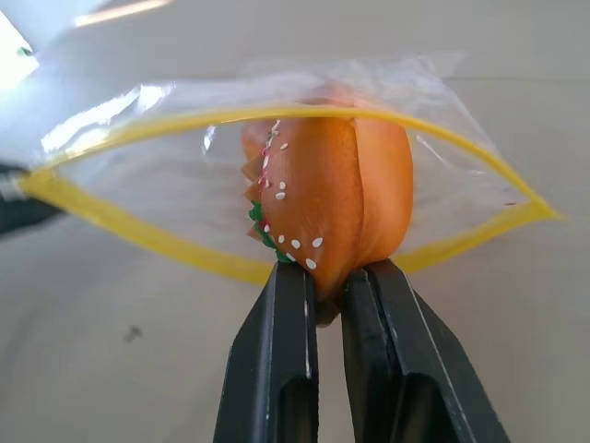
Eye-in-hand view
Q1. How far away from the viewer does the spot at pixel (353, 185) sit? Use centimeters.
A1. 7.5 cm.

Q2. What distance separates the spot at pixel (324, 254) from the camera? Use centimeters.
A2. 7.5 cm.

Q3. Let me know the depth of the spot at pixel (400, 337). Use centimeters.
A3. 6.1 cm.

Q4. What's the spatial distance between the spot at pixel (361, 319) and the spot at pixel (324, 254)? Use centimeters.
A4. 1.6 cm.

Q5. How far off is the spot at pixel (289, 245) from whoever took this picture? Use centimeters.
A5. 8.0 cm.

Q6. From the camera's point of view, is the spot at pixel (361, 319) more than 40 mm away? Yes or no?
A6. Yes.

